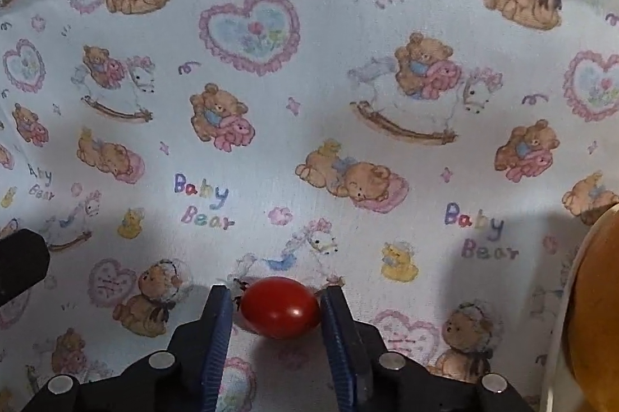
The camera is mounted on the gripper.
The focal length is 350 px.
**Which 3D move takes the cloth near (276, 109) to the cherry tomato near (280, 306), stated as camera left/right, up/down and forward/back distances? A rough figure will do.**
0 in right / 3 in down / 1 in back

**Is the cherry tomato near (280, 306) too wide relative to a 0.5 in gripper opening?**
yes

